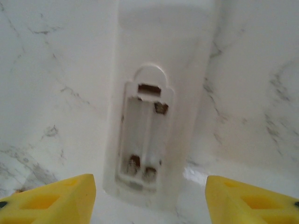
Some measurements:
**Required end-effector translation to the remote at pixel 159,70?**
right by 0 centimetres, up by 5 centimetres and forward by 2 centimetres

